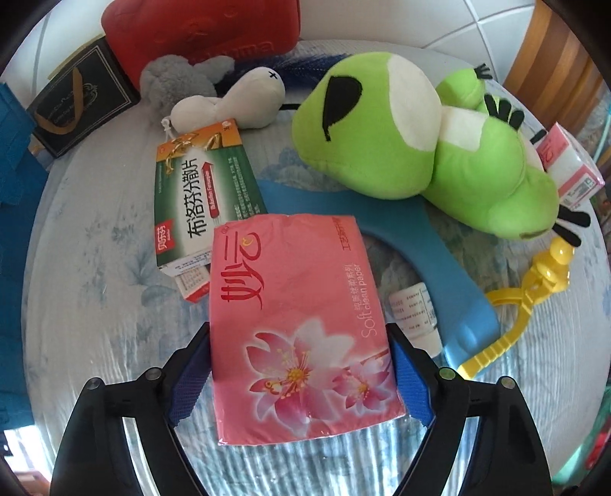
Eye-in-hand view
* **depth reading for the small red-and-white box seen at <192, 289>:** 15.6 cm.
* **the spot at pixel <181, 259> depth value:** 14.5 cm.
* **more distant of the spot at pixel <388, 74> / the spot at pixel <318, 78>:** The spot at pixel <318, 78>.
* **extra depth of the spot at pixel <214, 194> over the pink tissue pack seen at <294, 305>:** 6.4 cm.
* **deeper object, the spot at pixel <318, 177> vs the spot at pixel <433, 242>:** The spot at pixel <318, 177>.
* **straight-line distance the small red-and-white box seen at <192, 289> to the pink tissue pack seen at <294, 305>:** 9.4 cm.
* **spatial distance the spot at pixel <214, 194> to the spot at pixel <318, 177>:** 9.2 cm.
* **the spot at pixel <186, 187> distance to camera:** 16.7 cm.
